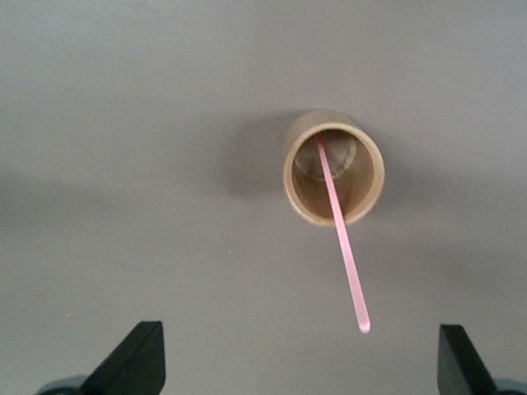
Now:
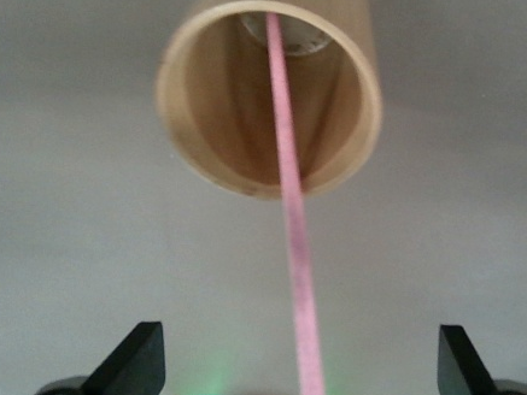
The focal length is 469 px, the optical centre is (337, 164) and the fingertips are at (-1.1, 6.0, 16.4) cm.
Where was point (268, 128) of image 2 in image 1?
[322, 197]
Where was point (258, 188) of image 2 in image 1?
[321, 219]
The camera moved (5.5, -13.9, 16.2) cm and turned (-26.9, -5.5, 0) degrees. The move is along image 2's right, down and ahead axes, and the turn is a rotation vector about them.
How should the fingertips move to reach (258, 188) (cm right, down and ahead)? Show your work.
Match in image 1: (321, 219)
Lens distortion: small
Without the rotation = (321, 219) rotated by (26.9, 5.5, 0) degrees = (367, -9)
Shift in y = -9 - 188 = -197 px
Pixels from centre = -9 - 164 = -173 px
Depth = (focal length * move down - pixels from centre * move ahead) / shift = (469 * (-13.9) - (-173) * 16.2) / (-197) = (-6519.1 - (-2802.6)) / (-197) = -3716.5 / (-197) = 18.9 cm
Right of the camera = (x - centre x) * depth / focal length = (258 - 337) * 18.9 / 469 = -3.2 cm
Down from the camera = (y - centre y) * depth / focal length = (188 - 164) * 18.9 / 469 = 1.0 cm
From the fingertips = (right, down, depth) - fingertips = (-3.2, 1.0, 18.9) - (-1.1, 6.0, 16.4) = (-2.1, -5.0, 2.5) cm
Between the fingers? no
